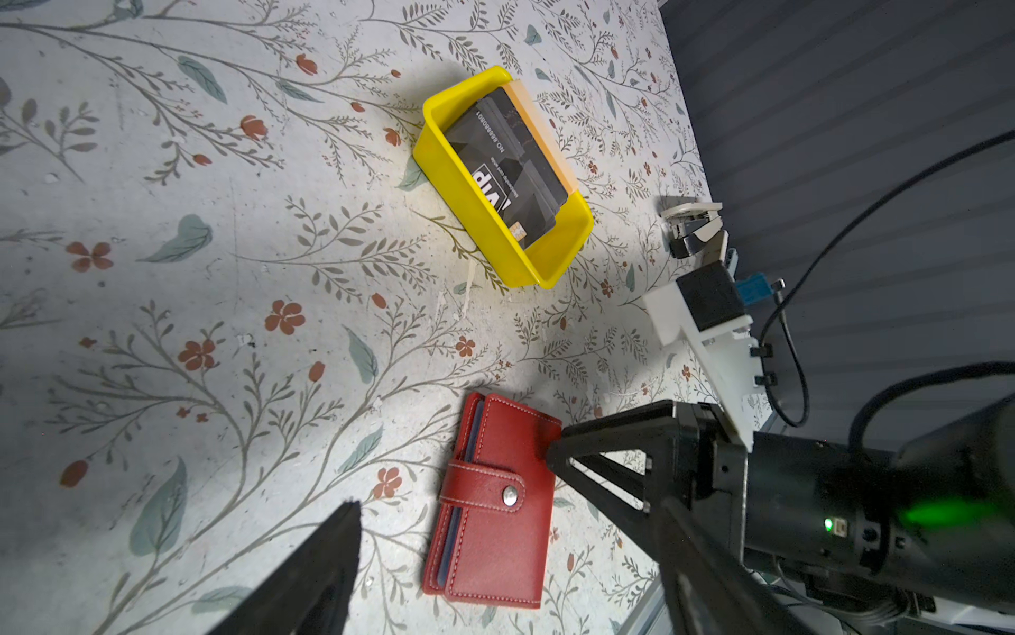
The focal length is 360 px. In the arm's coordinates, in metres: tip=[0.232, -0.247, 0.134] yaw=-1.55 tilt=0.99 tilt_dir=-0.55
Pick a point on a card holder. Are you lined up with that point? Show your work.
Card holder: pixel (491, 534)
Going straight down, the gripper lands at: (361, 481)
Error right in the image ≈ 0.069 m
Error up in the image ≈ -0.029 m
Image right, in the arm's axes = (cos(yaw), sin(yaw)) = (cos(-1.55), sin(-1.55)) = (0.021, -1.000)
Image up, in the arm's axes = (-sin(yaw), cos(yaw)) = (1.000, 0.021)
Move = error right * image right + error up * image up = 0.069 * (0.021, -1.000) + (-0.029) * (1.000, 0.021) = (-0.028, -0.070) m
New position = tip + move = (0.232, -0.247) + (-0.028, -0.070) = (0.204, -0.317) m
Length of the move = sqrt((-0.028)^2 + (-0.070)^2) = 0.075 m
Lined up (within 0.02 m)? 0.075 >= 0.02, so no
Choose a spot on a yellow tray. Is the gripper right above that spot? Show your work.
Yellow tray: pixel (481, 223)
Going straight down, the gripper lands at: (361, 481)
Error right in the image ≈ 0.051 m
Error up in the image ≈ 0.147 m
Image right, in the arm's axes = (cos(yaw), sin(yaw)) = (cos(-1.55), sin(-1.55)) = (0.021, -1.000)
Image up, in the arm's axes = (-sin(yaw), cos(yaw)) = (1.000, 0.021)
Move = error right * image right + error up * image up = 0.051 * (0.021, -1.000) + 0.147 * (1.000, 0.021) = (0.148, -0.048) m
New position = tip + move = (0.232, -0.247) + (0.148, -0.048) = (0.380, -0.295) m
Length of the move = sqrt(0.148^2 + (-0.048)^2) = 0.156 m
Lined up (within 0.02 m)? 0.156 >= 0.02, so no
